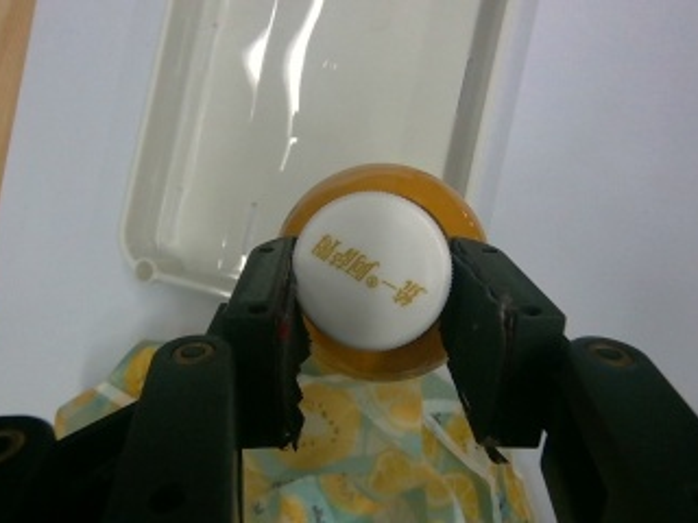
Tell which is farther away: the white cap or pixel (x=483, y=149). Answer in JSON. -> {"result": "pixel (x=483, y=149)"}
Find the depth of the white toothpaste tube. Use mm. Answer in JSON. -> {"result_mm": null}
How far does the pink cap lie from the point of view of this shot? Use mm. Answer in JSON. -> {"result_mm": null}
